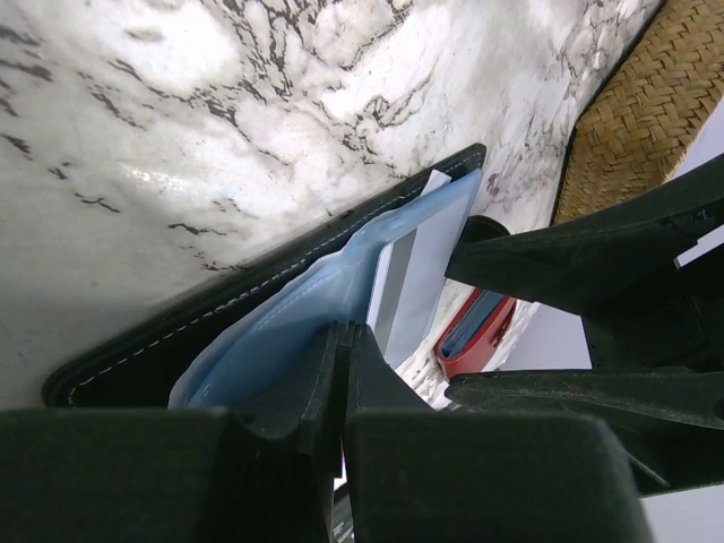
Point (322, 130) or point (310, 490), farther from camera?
point (322, 130)

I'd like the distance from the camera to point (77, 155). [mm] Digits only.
61

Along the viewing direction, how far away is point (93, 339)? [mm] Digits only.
79

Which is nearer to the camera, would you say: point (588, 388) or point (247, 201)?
point (247, 201)

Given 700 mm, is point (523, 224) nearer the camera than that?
Yes.

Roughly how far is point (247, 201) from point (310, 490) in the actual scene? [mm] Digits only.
56

